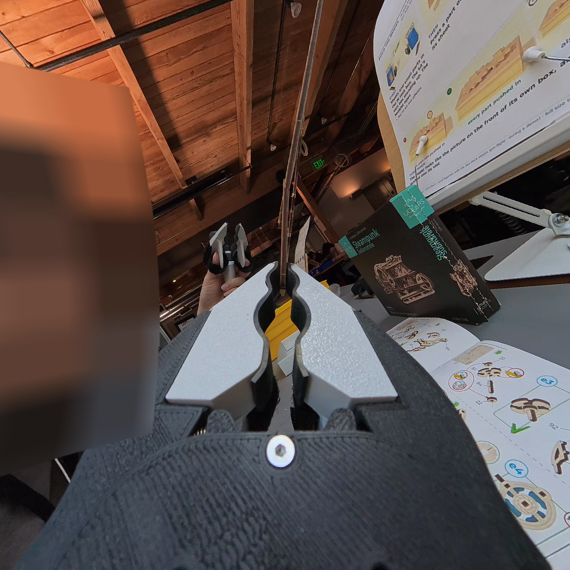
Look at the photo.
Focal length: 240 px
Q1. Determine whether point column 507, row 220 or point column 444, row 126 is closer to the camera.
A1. point column 444, row 126

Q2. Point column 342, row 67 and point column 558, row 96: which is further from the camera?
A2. point column 342, row 67

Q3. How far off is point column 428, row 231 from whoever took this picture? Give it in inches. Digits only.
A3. 10.5

